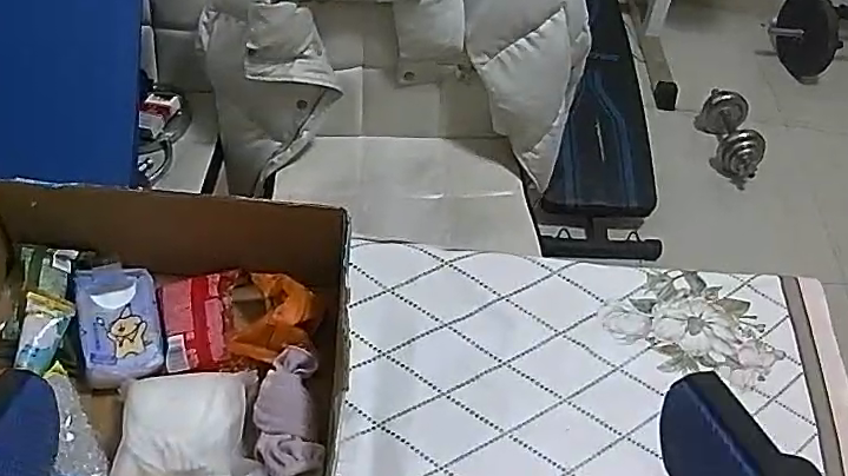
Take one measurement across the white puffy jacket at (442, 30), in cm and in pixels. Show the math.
True span ≈ 59.9 cm
Opposite edges: (198, 30), (590, 31)
Apparent span = √((590 − 198)² + (31 − 30)²) = 392 px
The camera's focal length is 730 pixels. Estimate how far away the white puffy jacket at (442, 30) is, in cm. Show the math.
Depth = focal length × true span ÷ apparent span = 730 × 59.9 ÷ 392 = 111.5 cm
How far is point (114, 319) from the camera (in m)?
0.584
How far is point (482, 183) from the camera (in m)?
1.150
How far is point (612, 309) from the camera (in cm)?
64.7
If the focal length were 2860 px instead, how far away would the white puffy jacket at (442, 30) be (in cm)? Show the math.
Depth = focal length × true span ÷ apparent span = 2860 × 59.9 ÷ 392 = 437.0 cm
